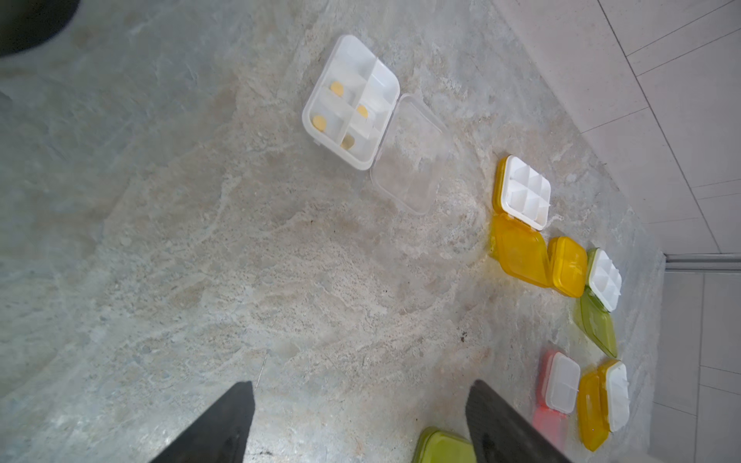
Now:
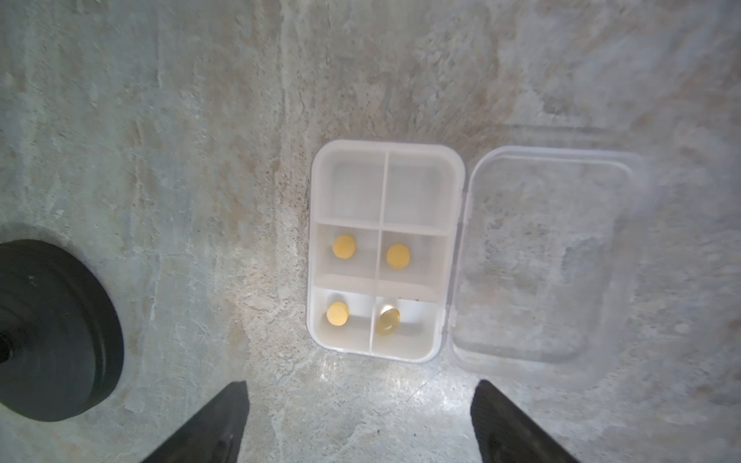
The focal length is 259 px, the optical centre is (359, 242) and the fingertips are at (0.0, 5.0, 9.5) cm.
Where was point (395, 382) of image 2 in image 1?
[333, 189]
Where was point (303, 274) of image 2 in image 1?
[301, 92]
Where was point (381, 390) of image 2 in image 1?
[323, 192]
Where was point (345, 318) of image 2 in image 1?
[322, 128]
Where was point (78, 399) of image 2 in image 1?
out of view
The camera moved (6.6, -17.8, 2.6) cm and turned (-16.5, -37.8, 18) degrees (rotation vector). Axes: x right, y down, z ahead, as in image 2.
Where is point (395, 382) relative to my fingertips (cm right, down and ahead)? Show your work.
Match in image 1: (333, 189)
Lens distortion: small
With the camera's turn undone = (333, 189) rotated by (16.5, 37.8, -18) degrees = (491, 69)
Shift in y = 69 − 382 = -313 px
Pixels from centre = 69 − 242 = -173 px
Depth = (focal length × move down − pixels from centre × move ahead) ÷ shift = (259 × (-17.8) − (-173) × 2.6) ÷ (-313) = (-4610.2 − (-449.8)) ÷ (-313) = -4160.4 ÷ (-313) = 13.3 cm
Right of the camera ≈ 1.8 cm
Down from the camera ≈ 6.7 cm
Offset = (right, down, depth) − fingertips = (1.8, 6.7, 13.3) − (0.0, 5.0, 9.5) = (1.8, 1.7, 3.8) cm
Would closing now pinch that exact spot? no
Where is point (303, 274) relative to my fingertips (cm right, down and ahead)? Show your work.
Match in image 1: (301, 92)
Lens distortion: small
With the camera's turn undone = (301, 92) rotated by (16.5, 37.8, -18) degrees = (413, -30)
Shift in y = -30 − 274 = -304 px
Pixels from centre = -30 − 242 = -272 px
Depth = (focal length × move down − pixels from centre × move ahead) ÷ shift = (259 × (-17.8) − (-272) × 2.6) ÷ (-304) = (-4610.2 − (-707.2)) ÷ (-304) = -3903 ÷ (-304) = 12.8 cm
Right of the camera = (x − centre x) × depth ÷ focal length = (303 − 359) × 12.8 ÷ 259 = -2.8 cm
Down from the camera = (y − centre y) × depth ÷ focal length = (274 − 242) × 12.8 ÷ 259 = 1.6 cm
Offset = (right, down, depth) − fingertips = (-2.8, 1.6, 12.8) − (0.0, 5.0, 9.5) = (-2.8, -3.4, 3.3) cm
Would closing now pinch that exact spot? no
